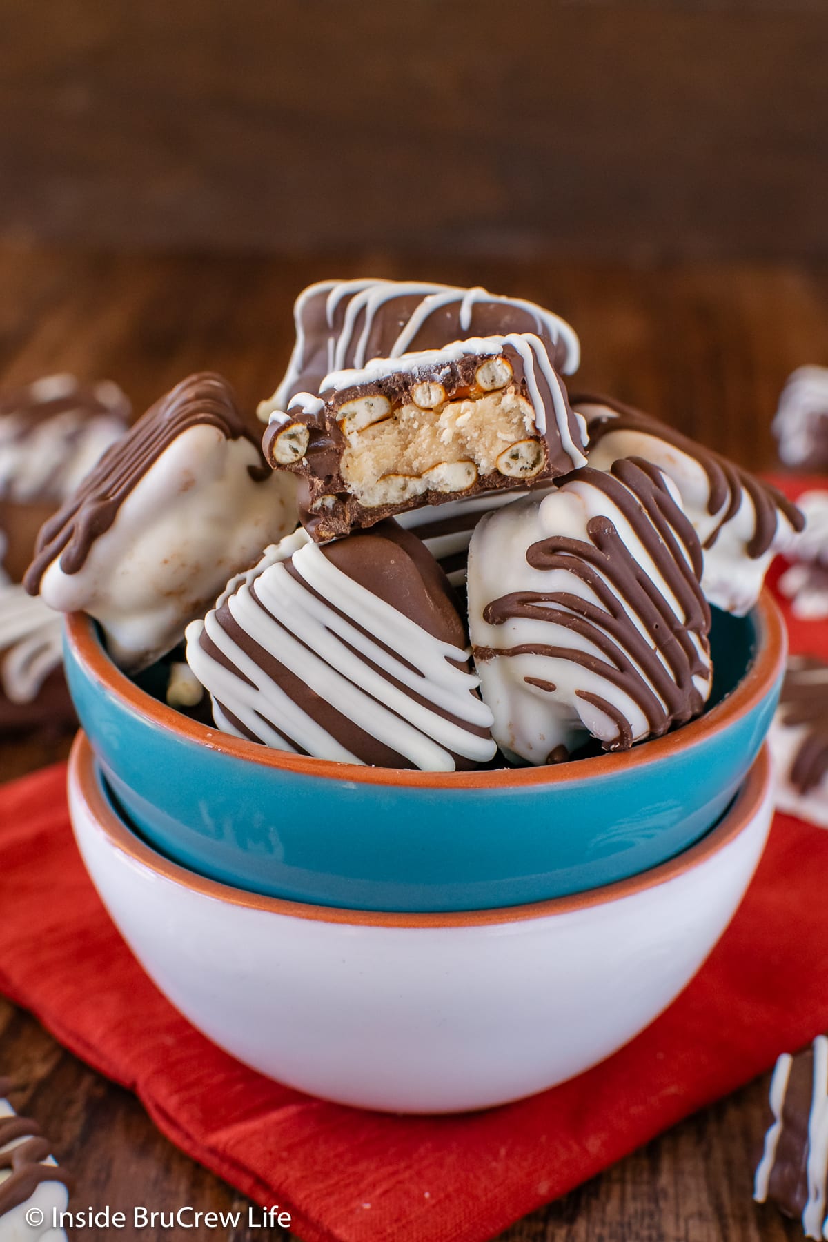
Before I pick it up, is the white chocolate coated candy @ (587, 617) wider than 20 millimeters? Reply YES or NO.
YES

The stacked bowl @ (424, 887) — how long is it? (in millimetres)
About 98 millimeters

Can you tell how far the stacked bowl @ (424, 887) is from the camera? (in millimetres)
About 296 millimeters

